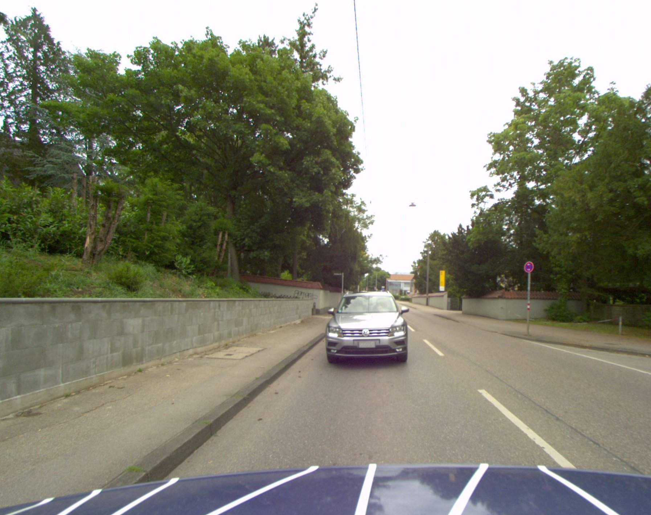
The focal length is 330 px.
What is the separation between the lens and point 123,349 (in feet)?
18.2

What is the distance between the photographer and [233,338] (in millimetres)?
9546

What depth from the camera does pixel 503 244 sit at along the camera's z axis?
2492cm

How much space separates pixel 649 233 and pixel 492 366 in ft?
34.7

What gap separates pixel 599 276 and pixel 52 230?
19.1 meters

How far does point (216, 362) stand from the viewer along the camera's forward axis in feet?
24.5

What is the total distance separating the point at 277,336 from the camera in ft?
39.2

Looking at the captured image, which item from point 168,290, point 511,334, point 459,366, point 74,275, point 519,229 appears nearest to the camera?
point 459,366

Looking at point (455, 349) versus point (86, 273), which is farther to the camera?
point (455, 349)

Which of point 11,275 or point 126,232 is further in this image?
point 126,232

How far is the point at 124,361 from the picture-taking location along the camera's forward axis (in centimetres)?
555

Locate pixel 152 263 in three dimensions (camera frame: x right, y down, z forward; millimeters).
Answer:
(-4966, 267, 10687)

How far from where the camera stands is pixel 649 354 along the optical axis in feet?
27.0

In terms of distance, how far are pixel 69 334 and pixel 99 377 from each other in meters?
0.82

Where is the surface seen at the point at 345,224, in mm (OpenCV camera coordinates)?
(1873, -2544, 27439)

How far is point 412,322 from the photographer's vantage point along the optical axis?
1848 centimetres

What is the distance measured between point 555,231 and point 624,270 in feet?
11.8

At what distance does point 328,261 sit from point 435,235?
39356mm

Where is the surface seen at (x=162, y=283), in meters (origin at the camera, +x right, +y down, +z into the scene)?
(-4.82, 0.88, 10.91)

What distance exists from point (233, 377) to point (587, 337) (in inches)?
539

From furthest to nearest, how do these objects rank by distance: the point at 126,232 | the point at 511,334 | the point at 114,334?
the point at 511,334 > the point at 126,232 > the point at 114,334

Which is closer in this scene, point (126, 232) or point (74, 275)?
point (74, 275)

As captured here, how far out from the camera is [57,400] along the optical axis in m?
4.43
